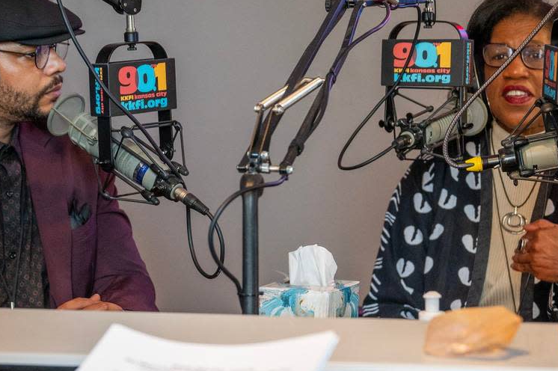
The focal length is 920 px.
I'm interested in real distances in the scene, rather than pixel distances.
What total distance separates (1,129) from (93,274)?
388mm

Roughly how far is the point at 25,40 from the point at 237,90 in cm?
137

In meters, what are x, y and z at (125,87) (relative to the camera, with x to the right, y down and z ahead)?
(-0.24, -0.15, 1.44)

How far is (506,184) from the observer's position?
2.26 m

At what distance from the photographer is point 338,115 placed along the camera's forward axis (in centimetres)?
320

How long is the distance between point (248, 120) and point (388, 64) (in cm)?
174

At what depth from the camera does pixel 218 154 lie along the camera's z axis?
3.30 meters

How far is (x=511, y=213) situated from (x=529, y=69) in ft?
1.12

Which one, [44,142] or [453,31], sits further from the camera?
[453,31]

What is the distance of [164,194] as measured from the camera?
56.7 inches

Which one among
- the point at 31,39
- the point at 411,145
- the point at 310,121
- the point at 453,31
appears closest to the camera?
the point at 310,121

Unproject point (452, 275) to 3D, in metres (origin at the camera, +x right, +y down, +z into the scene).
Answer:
(0.41, 0.22, 2.23)

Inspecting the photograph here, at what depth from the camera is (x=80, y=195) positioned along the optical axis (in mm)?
2072

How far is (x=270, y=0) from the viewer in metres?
3.20

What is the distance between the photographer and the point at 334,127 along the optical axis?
3203 mm

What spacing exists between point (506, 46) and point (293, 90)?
116cm

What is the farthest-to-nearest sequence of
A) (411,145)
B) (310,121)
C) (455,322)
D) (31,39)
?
(31,39), (411,145), (310,121), (455,322)

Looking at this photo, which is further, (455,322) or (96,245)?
(96,245)

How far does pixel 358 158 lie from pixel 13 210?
4.89 feet

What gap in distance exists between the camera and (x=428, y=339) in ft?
2.82

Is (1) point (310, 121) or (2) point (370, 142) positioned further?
(2) point (370, 142)

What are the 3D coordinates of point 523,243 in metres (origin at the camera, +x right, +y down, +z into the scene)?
(0.52, 0.12, 1.99)

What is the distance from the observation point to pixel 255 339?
897 millimetres
